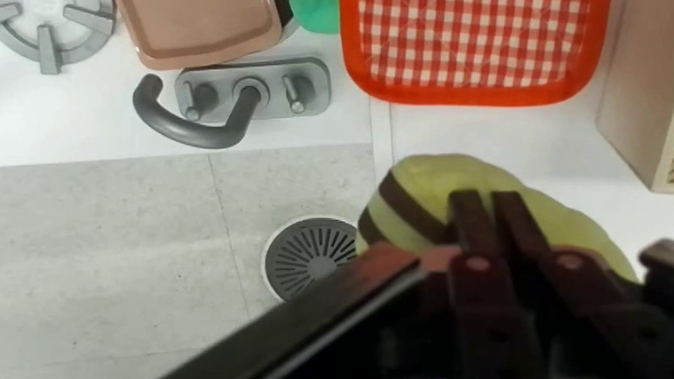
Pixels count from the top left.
Which is farther out, the floor near [31, 268] or the box near [659, 29]? floor
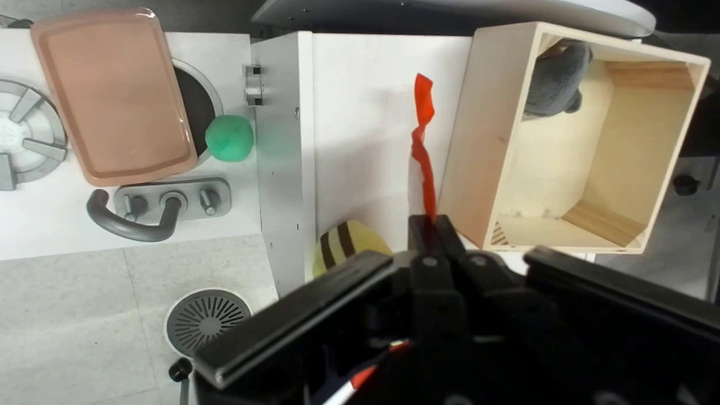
Which is farther out, the white counter near [52, 224] or the spot at [55, 285]? spot at [55, 285]
